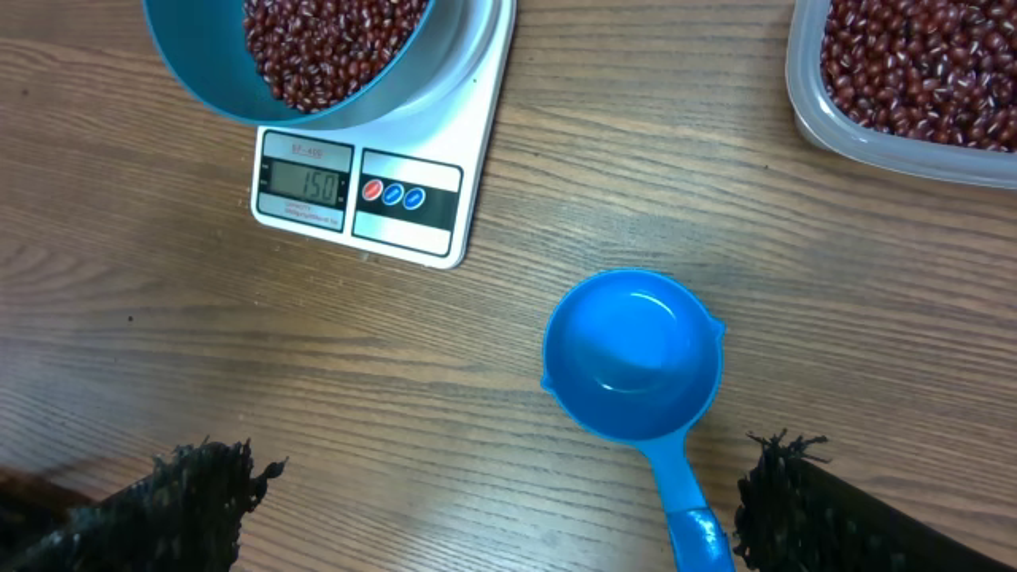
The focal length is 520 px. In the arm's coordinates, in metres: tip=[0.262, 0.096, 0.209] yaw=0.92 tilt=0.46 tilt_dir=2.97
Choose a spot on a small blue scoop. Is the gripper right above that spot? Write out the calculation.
Small blue scoop: at (633, 351)
Spot straight below the gripper: (582, 341)
Gap right in the image: about 0.027 m
Gap up in the image: about -0.006 m
Image right, in the arm's axes = (cos(yaw), sin(yaw)) = (cos(0.92), sin(0.92)) = (0.606, 0.796)
Image up, in the arm's axes = (-sin(yaw), cos(yaw)) = (-0.796, 0.606)
Move = gap right * image right + gap up * image up = 0.027 * (0.606, 0.796) + (-0.006) * (-0.796, 0.606) = (0.021, 0.018) m
New position = tip + move = (0.262, 0.096) + (0.021, 0.018) = (0.283, 0.114) m
Distance to move = sqrt(0.021^2 + 0.018^2) = 0.028 m
Lined up (within 0.02 m)? 0.028 >= 0.02, so no
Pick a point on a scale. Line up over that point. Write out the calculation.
Scale: at (366, 188)
Spot straight below the gripper: (582, 341)
Gap right in the image: about -0.137 m
Gap up in the image: about 0.089 m
Image right, in the arm's axes = (cos(yaw), sin(yaw)) = (cos(0.92), sin(0.92)) = (0.606, 0.796)
Image up, in the arm's axes = (-sin(yaw), cos(yaw)) = (-0.796, 0.606)
Move = gap right * image right + gap up * image up = -0.137 * (0.606, 0.796) + 0.089 * (-0.796, 0.606) = (-0.154, -0.055) m
New position = tip + move = (0.262, 0.096) + (-0.154, -0.055) = (0.108, 0.041) m
Distance to move = sqrt((-0.154)^2 + (-0.055)^2) = 0.164 m
Lined up already (within 0.02 m)? 0.164 >= 0.02, so no
